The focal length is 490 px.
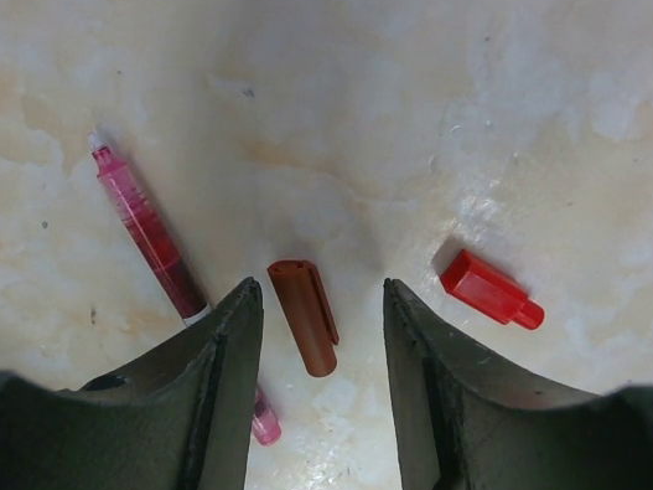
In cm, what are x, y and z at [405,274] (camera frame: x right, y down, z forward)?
(2.6, 1.0, 15.9)

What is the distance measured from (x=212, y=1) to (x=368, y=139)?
0.056 m

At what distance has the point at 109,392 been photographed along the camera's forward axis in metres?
0.067

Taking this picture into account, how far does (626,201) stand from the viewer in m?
0.150

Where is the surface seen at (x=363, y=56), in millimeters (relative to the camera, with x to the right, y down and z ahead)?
(10, -52, 132)

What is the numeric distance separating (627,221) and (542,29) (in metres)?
0.067

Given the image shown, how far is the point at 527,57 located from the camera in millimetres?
133

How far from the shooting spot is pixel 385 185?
0.481 feet

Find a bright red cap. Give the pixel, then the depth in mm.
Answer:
[491, 289], 150 mm

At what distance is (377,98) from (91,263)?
10.4cm

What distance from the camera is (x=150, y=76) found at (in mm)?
133

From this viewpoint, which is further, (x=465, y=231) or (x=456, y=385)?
(x=465, y=231)

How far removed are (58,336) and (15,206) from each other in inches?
1.87

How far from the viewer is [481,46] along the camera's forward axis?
132mm

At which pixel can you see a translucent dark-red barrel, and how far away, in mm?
[148, 231], 143 mm

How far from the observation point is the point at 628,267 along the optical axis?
0.159 meters

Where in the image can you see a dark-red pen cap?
(304, 318)

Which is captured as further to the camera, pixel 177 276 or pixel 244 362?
pixel 177 276

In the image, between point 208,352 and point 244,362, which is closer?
point 208,352

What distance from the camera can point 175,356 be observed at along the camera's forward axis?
0.289ft
